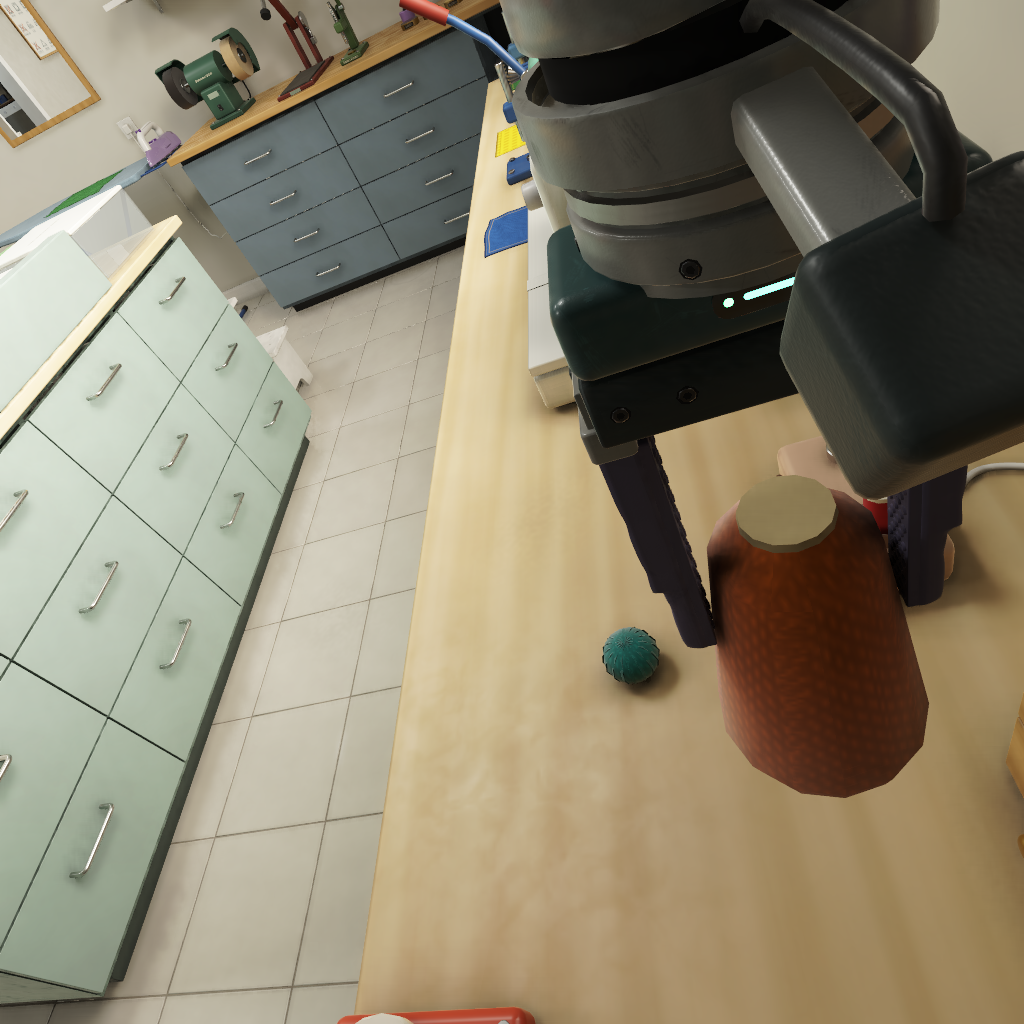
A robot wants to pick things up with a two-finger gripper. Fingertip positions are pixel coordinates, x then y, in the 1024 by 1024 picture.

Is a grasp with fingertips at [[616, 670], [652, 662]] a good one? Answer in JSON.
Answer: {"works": false, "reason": "too_narrow"}

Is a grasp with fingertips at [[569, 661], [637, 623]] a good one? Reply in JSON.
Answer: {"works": false, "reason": "slips"}

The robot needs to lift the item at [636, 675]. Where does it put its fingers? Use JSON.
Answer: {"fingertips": [[598, 682], [672, 646]]}

